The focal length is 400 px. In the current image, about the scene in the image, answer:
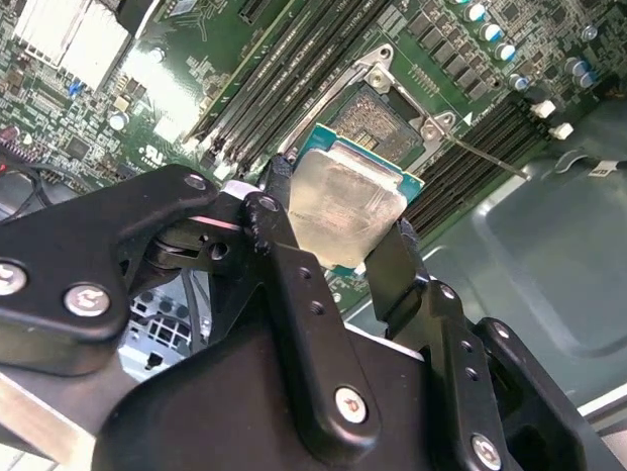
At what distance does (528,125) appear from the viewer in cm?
24.0

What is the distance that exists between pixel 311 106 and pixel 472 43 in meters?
0.09

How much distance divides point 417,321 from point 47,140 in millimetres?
241

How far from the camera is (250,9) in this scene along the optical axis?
203mm

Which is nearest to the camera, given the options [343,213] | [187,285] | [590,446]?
[590,446]

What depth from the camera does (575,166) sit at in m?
0.24

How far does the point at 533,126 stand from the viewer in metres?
0.24

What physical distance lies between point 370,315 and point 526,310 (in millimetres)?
119

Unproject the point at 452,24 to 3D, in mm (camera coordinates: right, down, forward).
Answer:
(74, -112, 212)

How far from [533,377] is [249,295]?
0.236 ft

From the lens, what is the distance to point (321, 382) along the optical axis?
6.2 centimetres

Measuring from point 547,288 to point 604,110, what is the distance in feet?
0.39

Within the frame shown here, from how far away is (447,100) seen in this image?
0.23m

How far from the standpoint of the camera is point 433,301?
0.366 ft

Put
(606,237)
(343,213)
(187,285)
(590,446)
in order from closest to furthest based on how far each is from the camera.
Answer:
(590,446) → (343,213) → (606,237) → (187,285)

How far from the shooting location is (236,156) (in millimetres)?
243

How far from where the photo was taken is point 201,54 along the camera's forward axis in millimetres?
215

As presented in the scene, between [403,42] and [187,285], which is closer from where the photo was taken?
[403,42]

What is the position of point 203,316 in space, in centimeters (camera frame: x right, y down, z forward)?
(-9.2, 6.8, 33.6)

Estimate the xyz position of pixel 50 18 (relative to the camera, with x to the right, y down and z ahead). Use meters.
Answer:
(-0.130, -0.108, 0.195)

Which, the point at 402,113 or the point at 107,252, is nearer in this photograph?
the point at 107,252

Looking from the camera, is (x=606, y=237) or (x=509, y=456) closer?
(x=509, y=456)

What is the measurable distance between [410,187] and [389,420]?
9.0 cm
